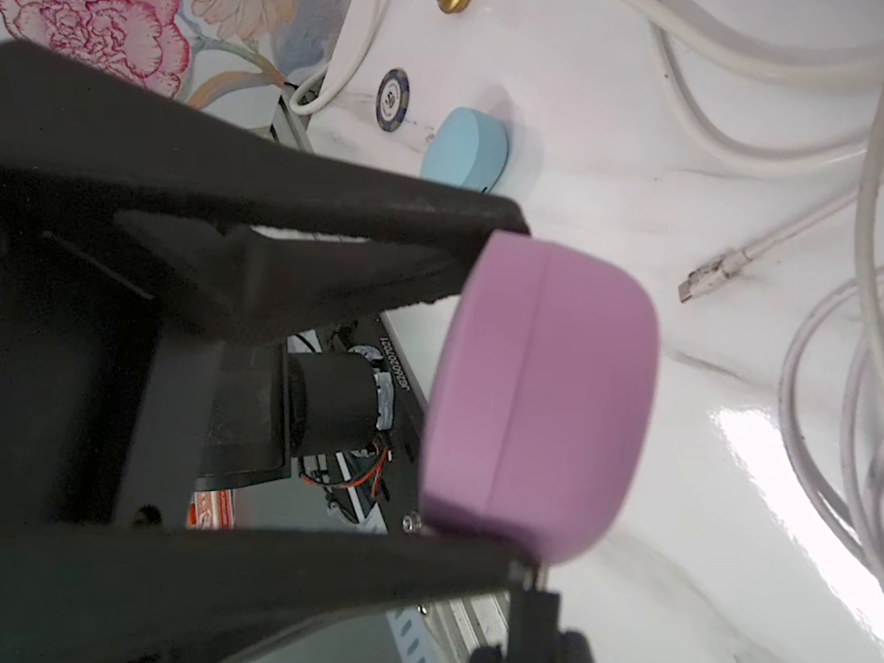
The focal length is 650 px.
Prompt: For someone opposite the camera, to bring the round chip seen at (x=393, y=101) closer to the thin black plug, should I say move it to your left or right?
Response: left

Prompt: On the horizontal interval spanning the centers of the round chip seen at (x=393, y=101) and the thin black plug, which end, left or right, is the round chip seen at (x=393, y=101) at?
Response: left

